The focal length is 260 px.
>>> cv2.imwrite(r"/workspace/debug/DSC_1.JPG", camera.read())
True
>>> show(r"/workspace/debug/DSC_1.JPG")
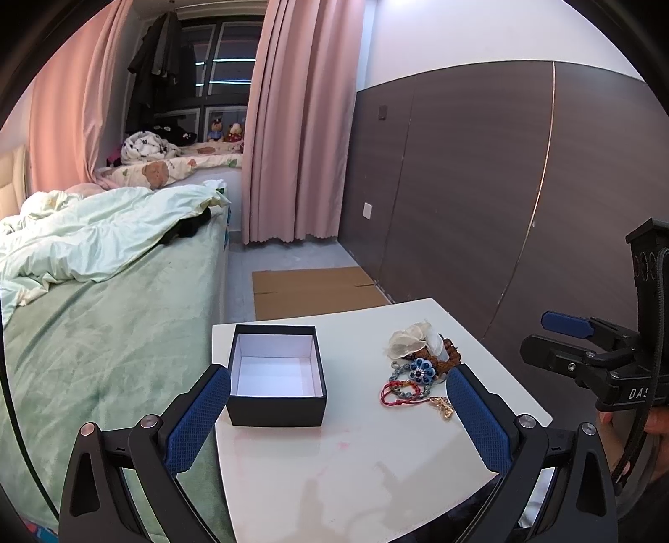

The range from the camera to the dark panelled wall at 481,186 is 75.2 cm.
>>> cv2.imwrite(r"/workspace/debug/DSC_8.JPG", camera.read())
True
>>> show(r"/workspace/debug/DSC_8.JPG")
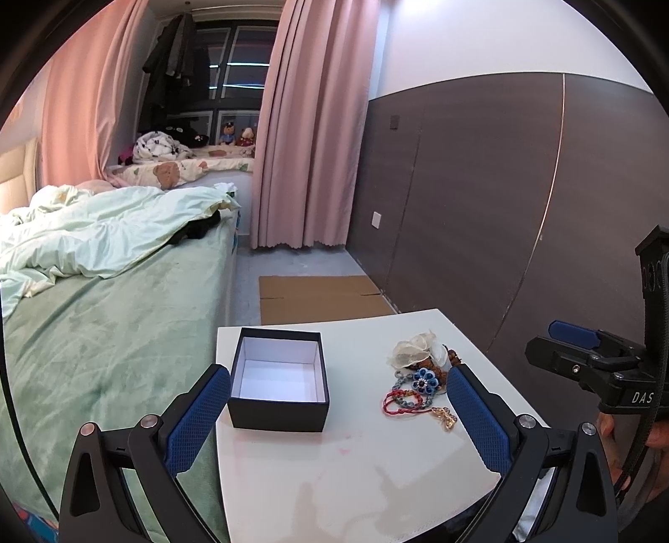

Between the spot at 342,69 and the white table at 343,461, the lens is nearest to the white table at 343,461.
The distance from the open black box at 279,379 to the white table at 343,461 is 13.8 cm.
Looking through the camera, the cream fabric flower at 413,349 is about 34.9 cm away.
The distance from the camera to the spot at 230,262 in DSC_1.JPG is 154.2 cm.
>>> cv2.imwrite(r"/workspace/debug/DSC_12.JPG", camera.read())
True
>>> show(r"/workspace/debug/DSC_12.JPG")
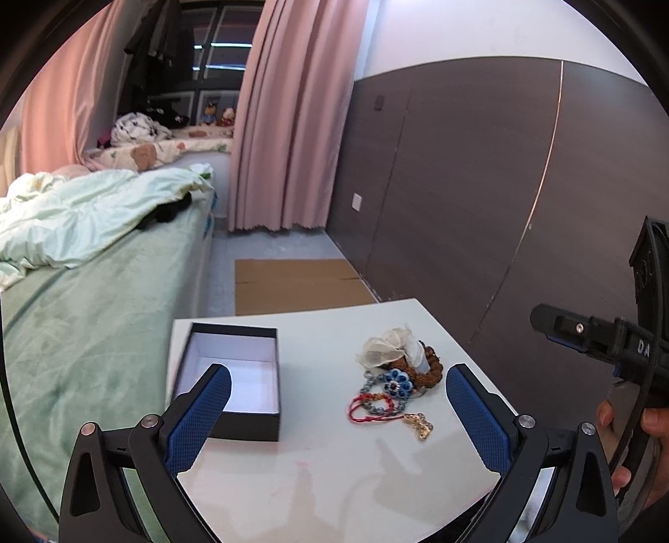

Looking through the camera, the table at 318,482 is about 18.6 cm away.
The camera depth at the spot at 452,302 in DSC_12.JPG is 83.6 cm.
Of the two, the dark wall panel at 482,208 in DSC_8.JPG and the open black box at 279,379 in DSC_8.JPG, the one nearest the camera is the open black box.
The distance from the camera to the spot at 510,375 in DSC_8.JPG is 63.9 cm.
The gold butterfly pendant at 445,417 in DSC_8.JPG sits 28.1 cm from the camera.
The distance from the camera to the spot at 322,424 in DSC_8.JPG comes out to 24.6 cm.
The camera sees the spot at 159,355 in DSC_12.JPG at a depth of 28.0 cm.
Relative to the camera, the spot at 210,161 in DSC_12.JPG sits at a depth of 142.5 cm.
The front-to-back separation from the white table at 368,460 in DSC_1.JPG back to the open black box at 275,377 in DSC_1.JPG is 9.1 cm.
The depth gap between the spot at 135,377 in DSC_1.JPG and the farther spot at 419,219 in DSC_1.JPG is 83.5 cm.
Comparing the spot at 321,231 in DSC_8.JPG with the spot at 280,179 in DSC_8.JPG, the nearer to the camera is the spot at 280,179 in DSC_8.JPG.
